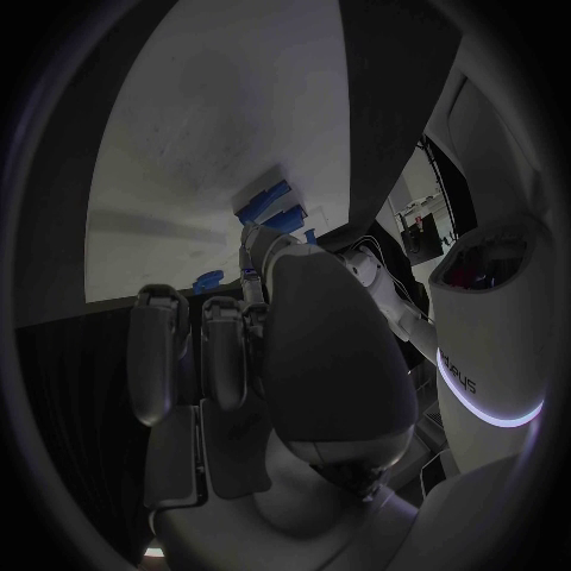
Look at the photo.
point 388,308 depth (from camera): 48.3 cm
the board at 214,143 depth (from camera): 8.1 cm
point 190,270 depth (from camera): 24.9 cm
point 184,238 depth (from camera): 15.1 cm
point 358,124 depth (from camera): 10.0 cm
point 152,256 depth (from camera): 14.6 cm
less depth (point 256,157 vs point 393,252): Point 256,157
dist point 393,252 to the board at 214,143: 168.7 cm
